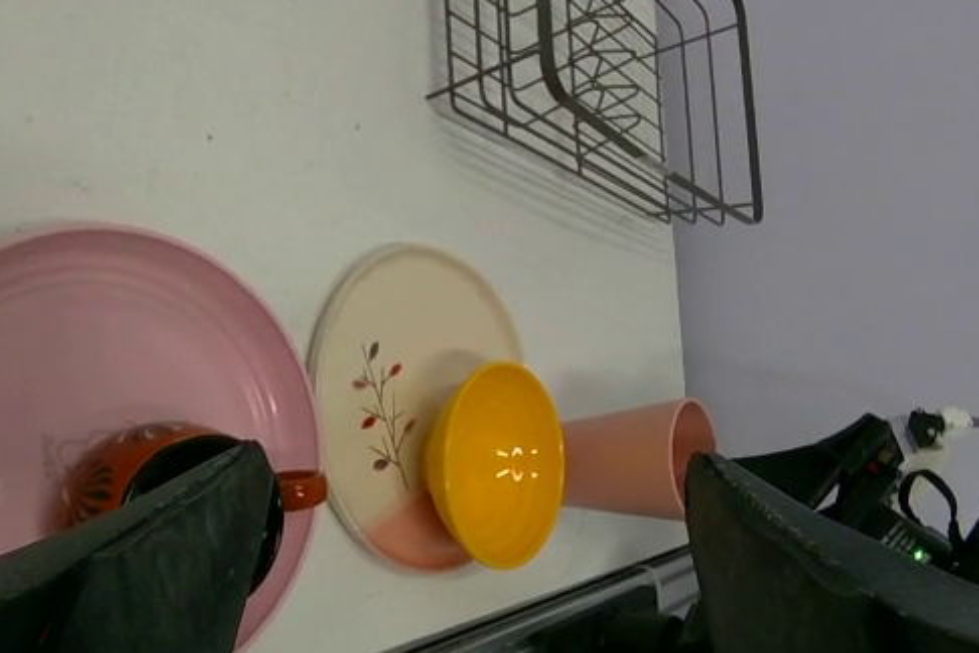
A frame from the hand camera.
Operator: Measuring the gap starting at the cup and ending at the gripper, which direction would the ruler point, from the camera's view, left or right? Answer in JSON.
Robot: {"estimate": "left"}
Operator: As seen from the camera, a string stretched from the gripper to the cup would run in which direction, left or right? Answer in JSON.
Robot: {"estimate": "right"}
